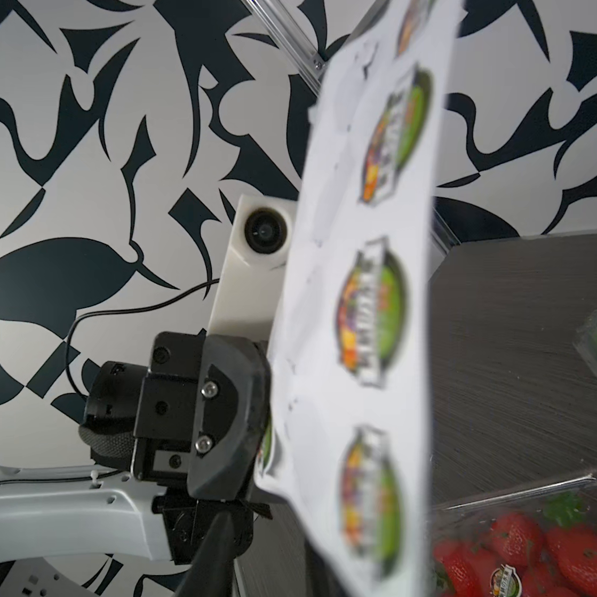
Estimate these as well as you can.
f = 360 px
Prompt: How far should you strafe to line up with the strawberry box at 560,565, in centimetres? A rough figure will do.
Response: 21 cm right.

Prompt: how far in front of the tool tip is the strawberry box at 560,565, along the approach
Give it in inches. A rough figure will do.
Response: 4 in.

